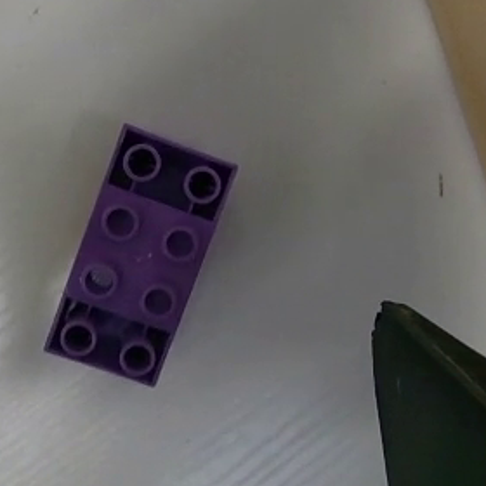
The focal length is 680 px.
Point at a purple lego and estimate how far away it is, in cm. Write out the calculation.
Location: (164, 193)
Edges: (100, 367), (180, 146)
Span in pixels = √((180 − 100)² + (367 − 146)²) = 235 px
True span ≈ 6.1 cm
Depth = focal length × true span / span in pixels = 680 × 6.1 / 235 = 17.7 cm
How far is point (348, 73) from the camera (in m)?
0.192
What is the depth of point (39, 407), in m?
0.200
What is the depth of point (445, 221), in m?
0.201
